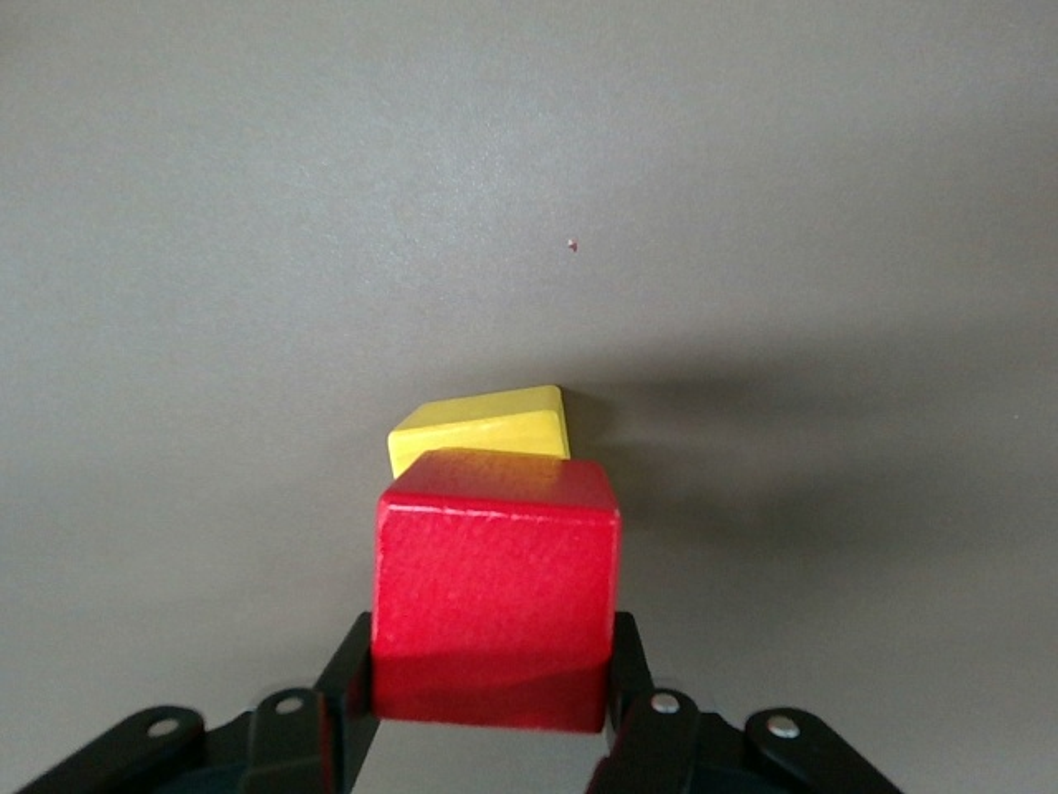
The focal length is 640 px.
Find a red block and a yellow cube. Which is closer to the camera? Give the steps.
Red block: pixel (496, 588), depth ≈ 13.1 cm
Yellow cube: pixel (483, 425), depth ≈ 18.6 cm
Depths: 13.1 < 18.6
Closer: red block
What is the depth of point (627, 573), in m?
0.234
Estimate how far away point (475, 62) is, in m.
0.203
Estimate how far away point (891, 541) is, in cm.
22.9
